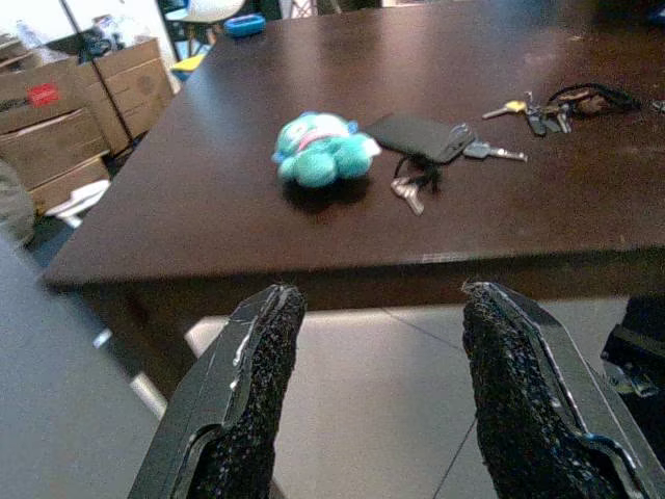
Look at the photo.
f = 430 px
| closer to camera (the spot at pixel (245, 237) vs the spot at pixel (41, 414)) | The spot at pixel (245, 237). |
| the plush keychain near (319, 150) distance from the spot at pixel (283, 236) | 0.07 m. |
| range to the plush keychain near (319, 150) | 0.32 m. |
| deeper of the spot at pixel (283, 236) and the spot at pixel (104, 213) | The spot at pixel (104, 213). |
